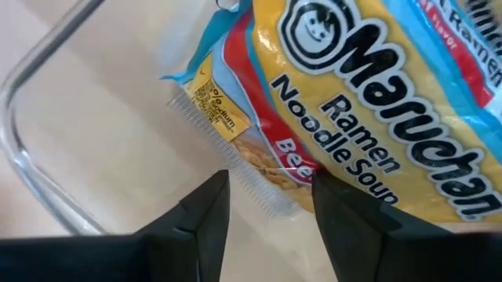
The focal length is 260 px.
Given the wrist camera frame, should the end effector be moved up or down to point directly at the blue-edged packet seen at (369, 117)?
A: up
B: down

A

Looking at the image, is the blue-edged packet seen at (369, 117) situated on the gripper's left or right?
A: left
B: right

B

